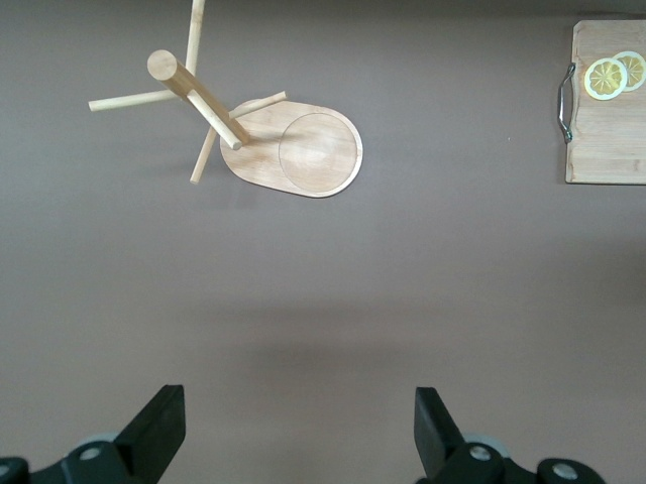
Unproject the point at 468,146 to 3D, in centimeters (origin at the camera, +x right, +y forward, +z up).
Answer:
(22.0, 60.2, 15.4)

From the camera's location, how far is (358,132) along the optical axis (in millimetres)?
603

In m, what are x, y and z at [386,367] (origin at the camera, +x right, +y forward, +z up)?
(0.097, 0.630, -0.196)

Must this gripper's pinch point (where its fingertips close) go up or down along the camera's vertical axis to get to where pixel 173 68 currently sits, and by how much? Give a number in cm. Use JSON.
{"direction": "up", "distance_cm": 20.7}

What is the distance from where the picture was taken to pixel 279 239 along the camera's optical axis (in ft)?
2.03

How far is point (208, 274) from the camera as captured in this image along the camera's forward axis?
62.4 centimetres

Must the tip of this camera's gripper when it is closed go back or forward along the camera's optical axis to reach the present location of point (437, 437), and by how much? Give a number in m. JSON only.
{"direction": "back", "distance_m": 0.047}

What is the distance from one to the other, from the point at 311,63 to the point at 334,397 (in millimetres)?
531

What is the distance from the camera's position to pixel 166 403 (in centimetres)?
13.3

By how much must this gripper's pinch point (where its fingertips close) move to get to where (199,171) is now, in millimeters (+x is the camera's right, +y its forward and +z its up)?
(-137, 289, 149)

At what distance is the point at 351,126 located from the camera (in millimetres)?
593

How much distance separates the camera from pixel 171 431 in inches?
5.39

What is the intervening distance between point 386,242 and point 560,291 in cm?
28.9

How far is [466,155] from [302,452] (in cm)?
54.7

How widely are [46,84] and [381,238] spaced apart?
57.5 centimetres

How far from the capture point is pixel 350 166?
598 mm

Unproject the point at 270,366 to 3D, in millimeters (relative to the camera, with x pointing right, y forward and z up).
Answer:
(-91, 633, -195)

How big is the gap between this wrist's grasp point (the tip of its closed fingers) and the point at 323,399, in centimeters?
50.8

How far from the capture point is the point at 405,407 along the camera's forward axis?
634 mm

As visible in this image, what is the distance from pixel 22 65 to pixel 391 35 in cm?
57.2

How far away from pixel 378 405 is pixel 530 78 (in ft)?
1.86

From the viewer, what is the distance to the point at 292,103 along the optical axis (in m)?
0.59
